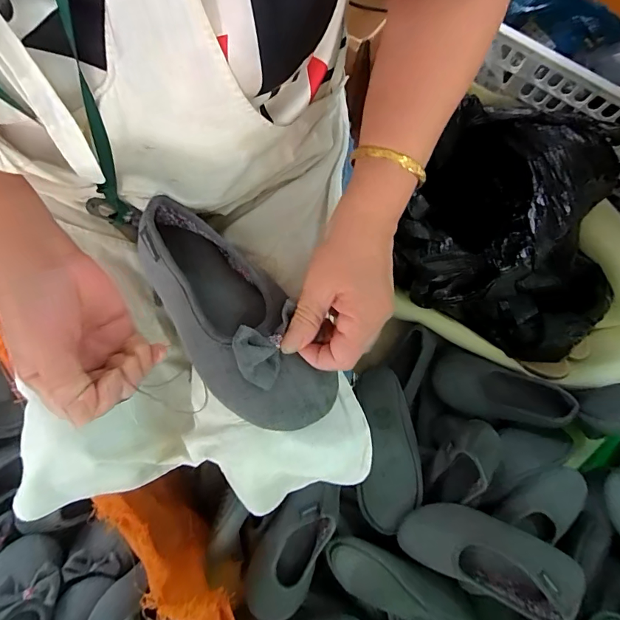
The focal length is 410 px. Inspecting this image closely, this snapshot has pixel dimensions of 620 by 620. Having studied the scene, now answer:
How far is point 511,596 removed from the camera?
60.4cm

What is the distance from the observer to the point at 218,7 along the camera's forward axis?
18.1 cm

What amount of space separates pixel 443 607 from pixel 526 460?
25.2 cm

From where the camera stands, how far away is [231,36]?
7.59 inches

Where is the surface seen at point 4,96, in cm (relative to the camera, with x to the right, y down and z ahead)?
(-15.5, -10.9, 20.0)

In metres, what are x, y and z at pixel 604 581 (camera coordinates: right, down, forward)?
(0.470, 0.431, 0.699)

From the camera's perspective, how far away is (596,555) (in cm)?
70.8

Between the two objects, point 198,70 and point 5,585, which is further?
point 5,585

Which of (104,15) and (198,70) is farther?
(198,70)

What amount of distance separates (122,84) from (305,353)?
0.702ft

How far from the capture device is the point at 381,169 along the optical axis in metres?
0.295

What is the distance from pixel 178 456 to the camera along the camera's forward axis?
44.4 cm

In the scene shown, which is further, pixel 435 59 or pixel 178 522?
pixel 178 522

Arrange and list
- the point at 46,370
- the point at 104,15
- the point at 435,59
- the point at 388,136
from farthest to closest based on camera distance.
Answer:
the point at 388,136 → the point at 435,59 → the point at 46,370 → the point at 104,15

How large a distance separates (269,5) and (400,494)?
651 mm

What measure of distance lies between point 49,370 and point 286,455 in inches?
8.02

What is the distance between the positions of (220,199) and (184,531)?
1.676 feet

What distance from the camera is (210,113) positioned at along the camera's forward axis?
0.236 m

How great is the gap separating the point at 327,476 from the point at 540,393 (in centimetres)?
51.0

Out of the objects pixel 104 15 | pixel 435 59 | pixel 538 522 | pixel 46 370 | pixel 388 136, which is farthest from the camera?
pixel 538 522

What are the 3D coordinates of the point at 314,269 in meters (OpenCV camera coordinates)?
(0.003, -0.032, 0.310)

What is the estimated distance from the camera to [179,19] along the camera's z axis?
0.177 m

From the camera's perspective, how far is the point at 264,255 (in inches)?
15.04
